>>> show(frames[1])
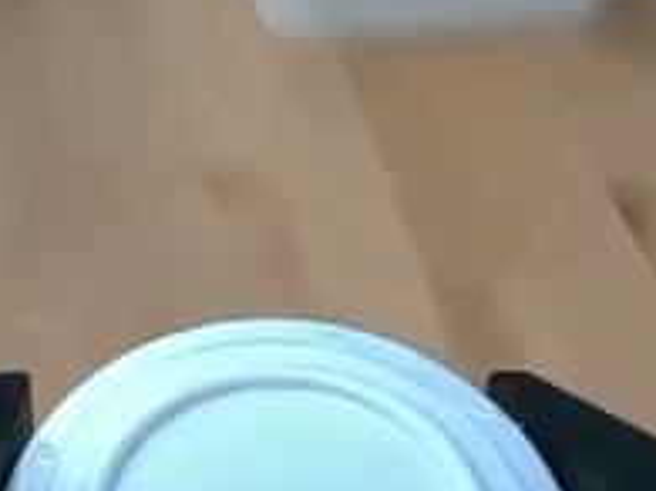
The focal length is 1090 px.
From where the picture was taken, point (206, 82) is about 50.5 centimeters away.
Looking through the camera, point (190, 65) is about 51.1 centimeters away.
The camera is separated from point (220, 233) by 45.5 centimeters.
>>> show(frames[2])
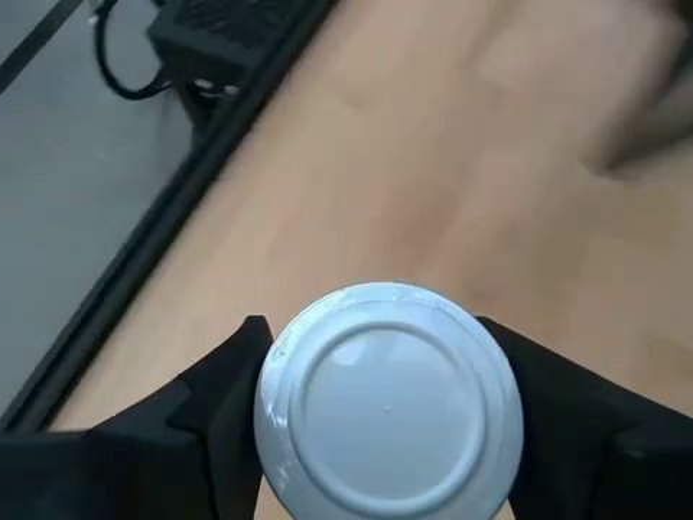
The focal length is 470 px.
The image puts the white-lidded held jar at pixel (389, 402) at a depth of 7.8 centimeters.
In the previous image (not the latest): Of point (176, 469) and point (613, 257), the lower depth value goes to point (176, 469).
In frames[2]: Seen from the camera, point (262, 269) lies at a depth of 31.0 centimeters.
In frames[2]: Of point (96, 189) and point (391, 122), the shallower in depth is point (391, 122).
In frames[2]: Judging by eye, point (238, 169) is 33.3 centimeters from the camera.
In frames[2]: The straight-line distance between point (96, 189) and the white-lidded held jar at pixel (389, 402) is 136.4 centimeters.
